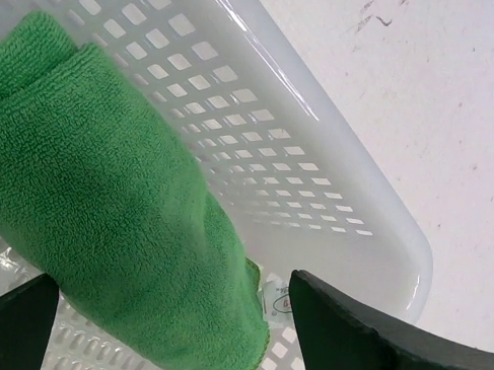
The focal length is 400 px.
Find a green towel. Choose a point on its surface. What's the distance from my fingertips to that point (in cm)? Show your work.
Where the fingertips would meet: at (174, 275), depth ≈ 14.8 cm
Green towel: at (28, 135), depth ≈ 10.8 cm
Forward = object depth - fingertip depth = 10.8 - 14.8 = -4.0 cm
Right of the fingertips ≈ -3.8 cm
Down from the fingertips ≈ -4.5 cm
Straight-line distance = sqrt(forward^2 + right^2 + down^2) = sqrt((-4.0)^2 + (-3.8)^2 + (-4.5)^2) = 7.1 cm
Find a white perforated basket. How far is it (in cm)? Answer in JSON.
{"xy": [307, 199], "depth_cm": 18.2}
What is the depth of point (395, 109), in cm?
30.6
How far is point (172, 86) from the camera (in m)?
0.150
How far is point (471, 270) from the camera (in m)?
0.433
